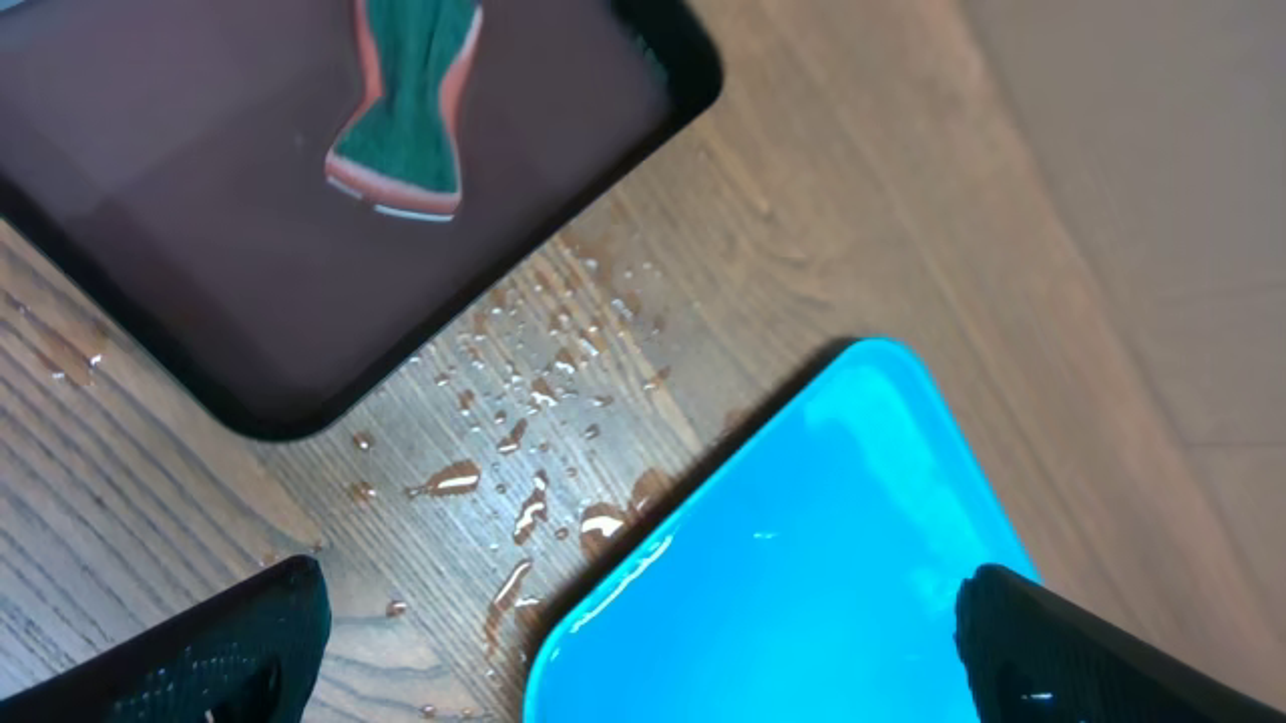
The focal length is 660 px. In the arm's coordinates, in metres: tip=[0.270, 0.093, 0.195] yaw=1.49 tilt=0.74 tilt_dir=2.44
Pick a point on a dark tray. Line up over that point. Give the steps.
Dark tray: at (181, 99)
Going straight down, the gripper lands at: (411, 493)
Gap right in the image ~ -0.092 m
Gap up in the image ~ 0.150 m
Image right, in the arm's axes = (cos(yaw), sin(yaw)) = (cos(1.49), sin(1.49)) = (0.081, 0.997)
Image up, in the arm's axes = (-sin(yaw), cos(yaw)) = (-0.997, 0.081)
Move = gap right * image right + gap up * image up = -0.092 * (0.081, 0.997) + 0.150 * (-0.997, 0.081) = (-0.157, -0.080) m
Target = tip + move = (0.270, 0.093) + (-0.157, -0.080) = (0.113, 0.013) m
Distance to move = sqrt((-0.157)**2 + (-0.080)**2) = 0.176 m
Lined up before the move (within 0.02 m)? 0.176 >= 0.02, so no
